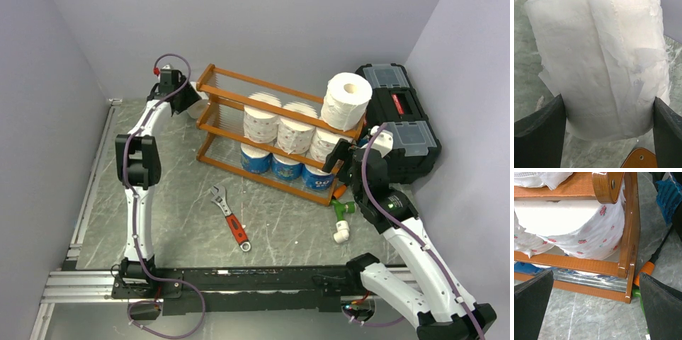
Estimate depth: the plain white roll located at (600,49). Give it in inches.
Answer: The depth is 4.6 in.
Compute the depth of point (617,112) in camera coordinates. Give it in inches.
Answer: I'd estimate 5.0 in.
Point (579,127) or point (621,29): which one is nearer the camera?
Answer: Going with point (621,29).
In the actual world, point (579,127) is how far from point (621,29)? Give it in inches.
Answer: Roughly 2.9 in.
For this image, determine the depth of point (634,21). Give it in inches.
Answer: Depth: 4.5 in.
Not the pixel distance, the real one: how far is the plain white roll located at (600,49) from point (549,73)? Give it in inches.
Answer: Around 1.7 in.
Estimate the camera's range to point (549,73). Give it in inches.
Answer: Around 5.4 in.
